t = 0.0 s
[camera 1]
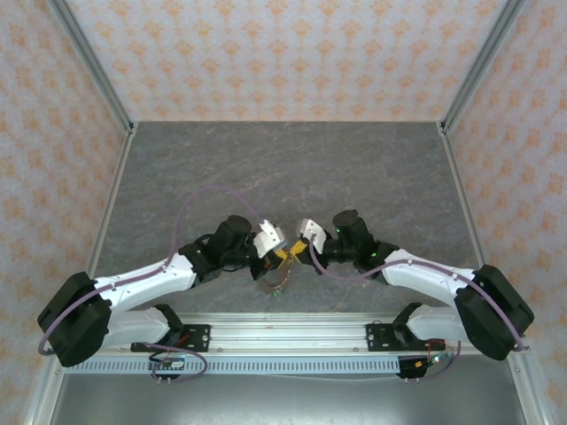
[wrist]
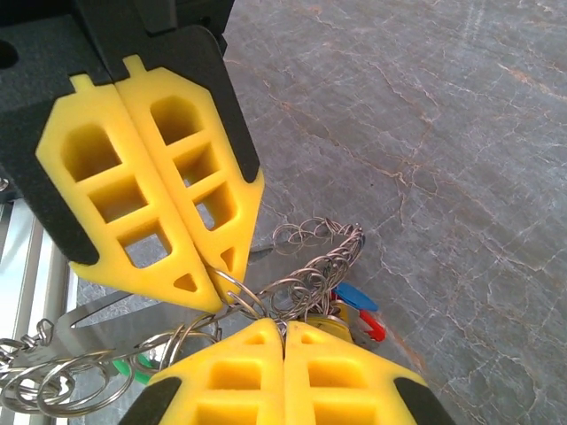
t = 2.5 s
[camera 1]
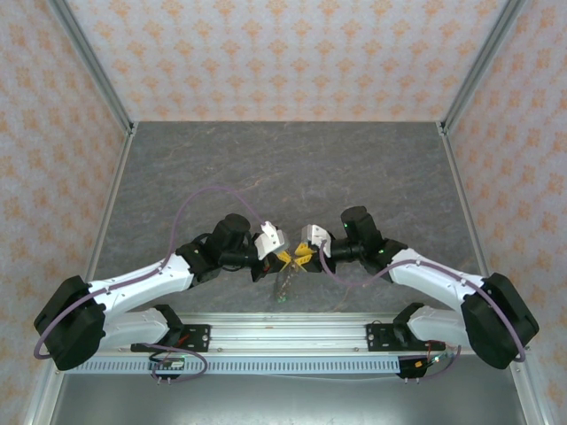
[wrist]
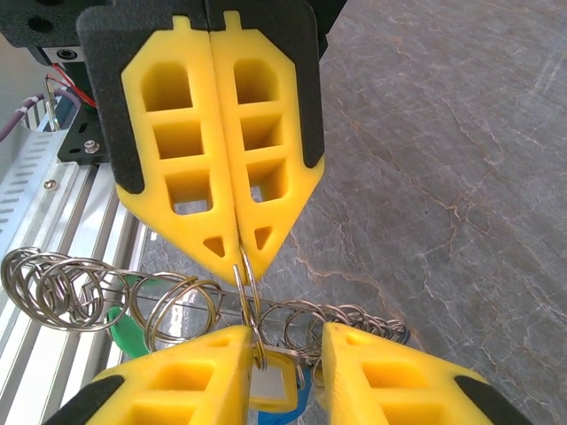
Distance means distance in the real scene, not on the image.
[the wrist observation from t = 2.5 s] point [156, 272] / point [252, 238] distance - 7.4 inches
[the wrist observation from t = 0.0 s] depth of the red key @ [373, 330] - 7.4 inches
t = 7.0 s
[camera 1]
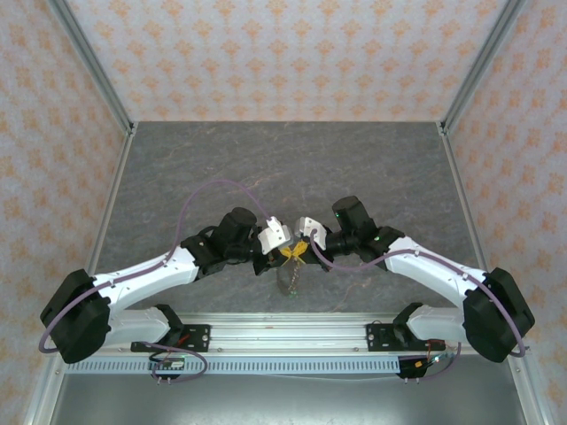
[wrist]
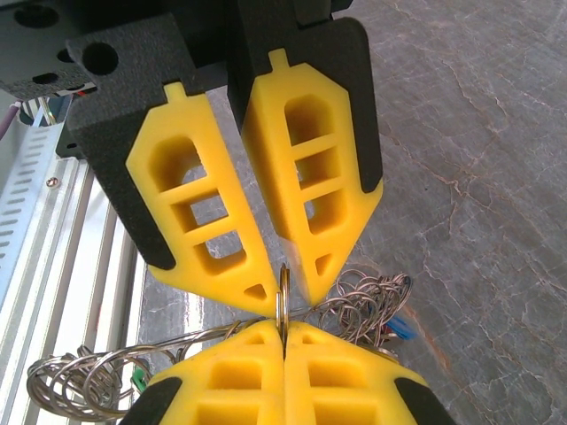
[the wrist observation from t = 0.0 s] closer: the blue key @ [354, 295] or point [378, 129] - The blue key @ [354, 295]
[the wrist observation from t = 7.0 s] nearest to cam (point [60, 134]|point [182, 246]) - Point [182, 246]
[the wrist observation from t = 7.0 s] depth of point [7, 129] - 14.2 inches
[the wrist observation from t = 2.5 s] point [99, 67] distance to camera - 2.9 inches
